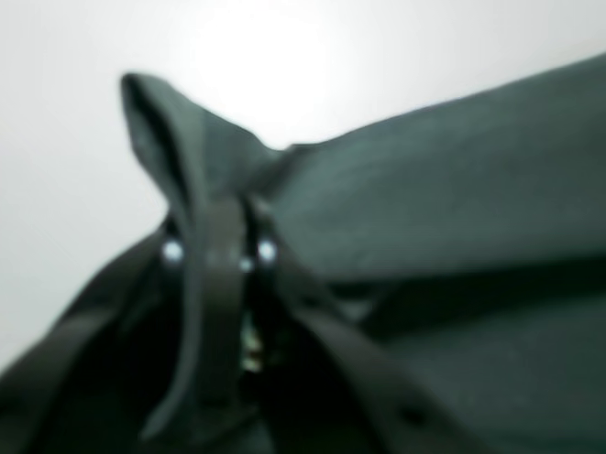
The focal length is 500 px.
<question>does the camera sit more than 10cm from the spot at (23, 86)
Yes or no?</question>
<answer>yes</answer>
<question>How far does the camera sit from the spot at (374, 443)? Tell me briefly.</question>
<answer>The depth of the spot at (374, 443) is 6.2cm.</answer>
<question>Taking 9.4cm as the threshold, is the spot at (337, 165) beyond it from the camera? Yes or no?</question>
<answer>yes</answer>
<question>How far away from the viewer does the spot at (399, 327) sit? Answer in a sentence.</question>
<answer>The image puts the spot at (399, 327) at a depth of 17.7cm.</answer>
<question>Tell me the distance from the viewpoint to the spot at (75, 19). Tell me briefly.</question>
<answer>The spot at (75, 19) lies at roughly 18.5cm from the camera.</answer>
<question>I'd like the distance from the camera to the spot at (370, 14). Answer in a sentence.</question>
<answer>In camera coordinates, the spot at (370, 14) has a depth of 19.6cm.</answer>
